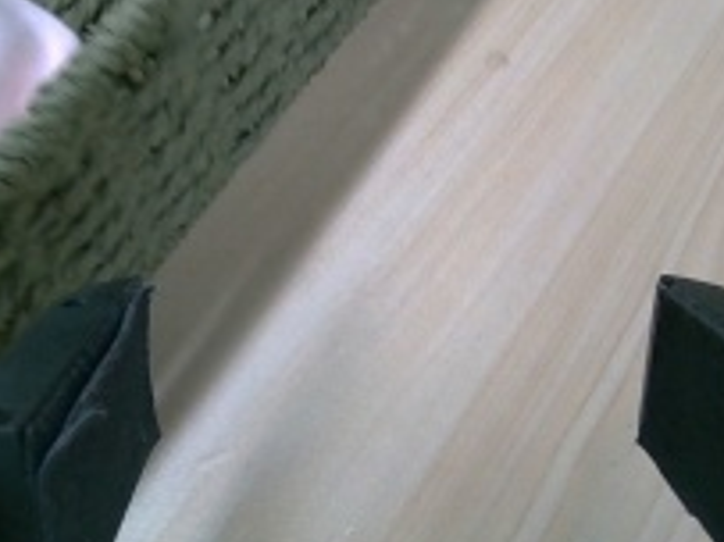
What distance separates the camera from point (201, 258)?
0.177 m

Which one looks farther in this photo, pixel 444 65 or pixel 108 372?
pixel 444 65

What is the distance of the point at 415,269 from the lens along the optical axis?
0.184m

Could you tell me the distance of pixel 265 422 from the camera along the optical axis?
0.546 feet

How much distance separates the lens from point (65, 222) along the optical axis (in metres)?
0.123

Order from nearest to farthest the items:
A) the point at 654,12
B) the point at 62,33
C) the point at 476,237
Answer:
1. the point at 62,33
2. the point at 476,237
3. the point at 654,12

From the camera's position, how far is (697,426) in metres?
0.090

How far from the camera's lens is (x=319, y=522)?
16.1 cm

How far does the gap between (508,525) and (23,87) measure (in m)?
0.128

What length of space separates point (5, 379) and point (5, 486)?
0.038 ft

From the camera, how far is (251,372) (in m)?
0.170

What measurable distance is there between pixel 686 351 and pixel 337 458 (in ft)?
0.299

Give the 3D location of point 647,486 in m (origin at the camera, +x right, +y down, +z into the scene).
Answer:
(0.063, 0.048, 0.173)

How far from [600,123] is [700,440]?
5.20 inches

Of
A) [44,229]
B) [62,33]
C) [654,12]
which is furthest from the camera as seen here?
[654,12]

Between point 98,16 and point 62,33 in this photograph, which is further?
point 98,16

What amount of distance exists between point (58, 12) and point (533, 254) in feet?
0.434

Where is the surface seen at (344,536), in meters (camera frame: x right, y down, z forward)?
(-0.004, 0.055, 0.160)

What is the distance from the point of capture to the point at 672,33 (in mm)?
219

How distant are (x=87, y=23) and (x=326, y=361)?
0.104 m

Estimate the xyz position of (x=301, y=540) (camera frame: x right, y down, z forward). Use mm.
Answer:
(-13, 56, 159)

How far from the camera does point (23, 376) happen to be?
0.238ft

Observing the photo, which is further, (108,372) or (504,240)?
(504,240)
